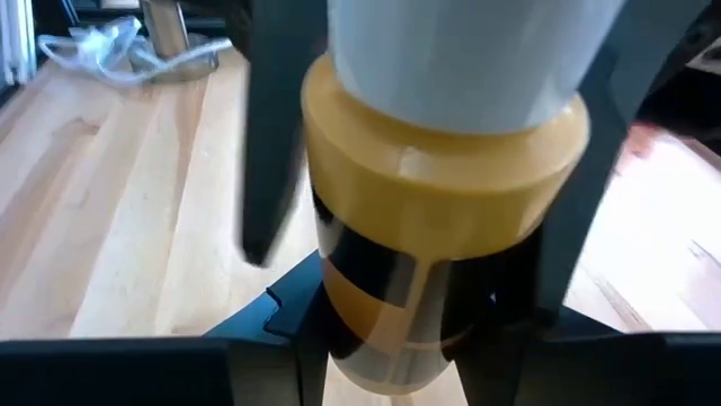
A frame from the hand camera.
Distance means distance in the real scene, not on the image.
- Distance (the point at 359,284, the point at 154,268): 228 mm
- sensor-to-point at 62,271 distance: 239 mm
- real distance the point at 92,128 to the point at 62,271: 171 mm
